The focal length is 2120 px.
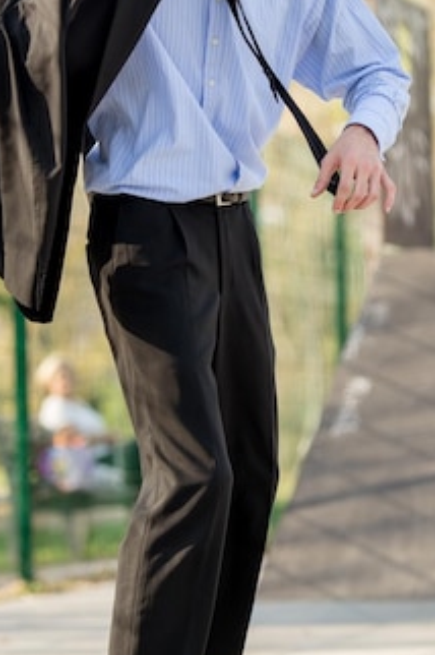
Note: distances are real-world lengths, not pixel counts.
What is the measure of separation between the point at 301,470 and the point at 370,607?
2.66 ft

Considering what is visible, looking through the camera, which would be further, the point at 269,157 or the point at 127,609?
the point at 269,157

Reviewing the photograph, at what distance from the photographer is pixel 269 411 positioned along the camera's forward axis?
4.11 m

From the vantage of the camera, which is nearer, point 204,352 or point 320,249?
point 204,352

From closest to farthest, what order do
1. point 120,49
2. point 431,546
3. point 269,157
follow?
1. point 120,49
2. point 431,546
3. point 269,157

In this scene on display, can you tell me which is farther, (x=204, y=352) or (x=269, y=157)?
(x=269, y=157)

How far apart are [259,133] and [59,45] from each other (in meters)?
0.52

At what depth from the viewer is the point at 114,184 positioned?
3.95 metres

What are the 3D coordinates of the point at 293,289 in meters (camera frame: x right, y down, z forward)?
(0.48, -0.24, 13.45)

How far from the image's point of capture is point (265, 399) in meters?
4.10

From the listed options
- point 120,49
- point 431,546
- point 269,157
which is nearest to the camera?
point 120,49

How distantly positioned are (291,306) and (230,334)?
9513 millimetres

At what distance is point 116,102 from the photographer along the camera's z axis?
157 inches

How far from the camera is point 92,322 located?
41.5 ft

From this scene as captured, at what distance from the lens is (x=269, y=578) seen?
26.5 ft

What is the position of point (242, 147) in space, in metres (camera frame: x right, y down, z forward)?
(0.05, -0.35, 4.07)

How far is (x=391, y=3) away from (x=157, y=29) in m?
6.76

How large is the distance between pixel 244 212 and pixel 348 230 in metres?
9.99

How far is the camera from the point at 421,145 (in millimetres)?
10830

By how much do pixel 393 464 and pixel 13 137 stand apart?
190 inches

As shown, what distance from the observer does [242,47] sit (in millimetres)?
4077

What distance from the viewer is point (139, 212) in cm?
393

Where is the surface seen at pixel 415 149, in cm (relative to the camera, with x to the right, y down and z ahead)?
(100, -90, 1067)
